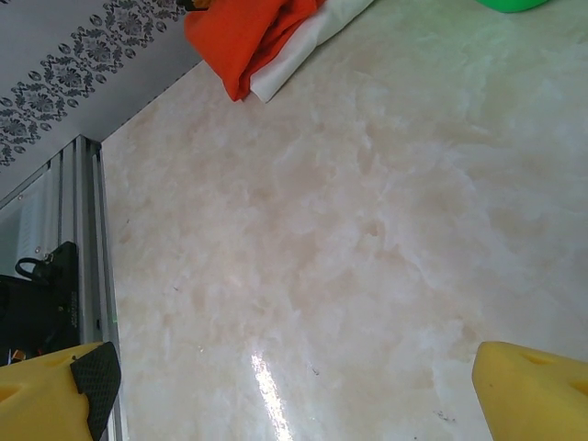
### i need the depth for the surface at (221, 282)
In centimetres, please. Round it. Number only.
32

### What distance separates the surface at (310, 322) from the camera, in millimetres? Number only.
265

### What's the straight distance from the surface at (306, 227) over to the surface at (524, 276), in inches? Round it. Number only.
6

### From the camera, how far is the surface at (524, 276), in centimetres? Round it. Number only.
21

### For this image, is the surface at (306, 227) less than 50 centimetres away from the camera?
Yes

